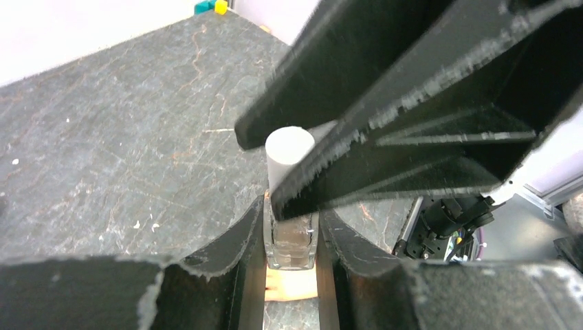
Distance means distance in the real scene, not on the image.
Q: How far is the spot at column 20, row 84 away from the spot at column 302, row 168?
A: 65.4 cm
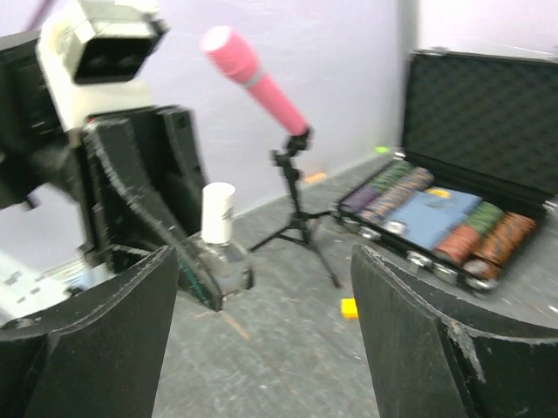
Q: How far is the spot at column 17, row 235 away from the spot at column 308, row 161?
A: 63.6 cm
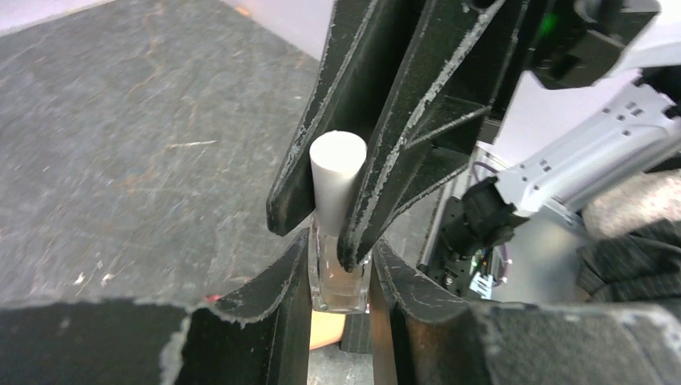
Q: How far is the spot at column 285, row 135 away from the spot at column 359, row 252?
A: 53.0 cm
